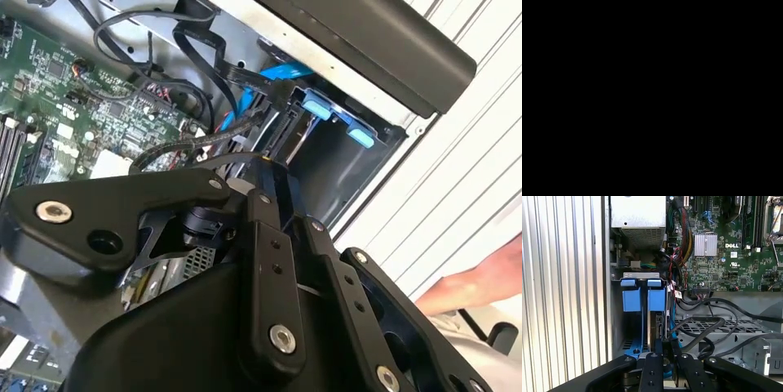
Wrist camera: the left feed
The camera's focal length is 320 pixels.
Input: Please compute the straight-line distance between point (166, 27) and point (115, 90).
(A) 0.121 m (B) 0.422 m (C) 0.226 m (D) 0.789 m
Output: A
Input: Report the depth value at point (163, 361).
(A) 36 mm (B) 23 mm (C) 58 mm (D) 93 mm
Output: C
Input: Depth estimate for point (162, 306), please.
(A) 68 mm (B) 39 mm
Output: A
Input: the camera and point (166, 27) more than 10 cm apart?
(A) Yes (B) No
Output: A
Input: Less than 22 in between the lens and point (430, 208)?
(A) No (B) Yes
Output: B
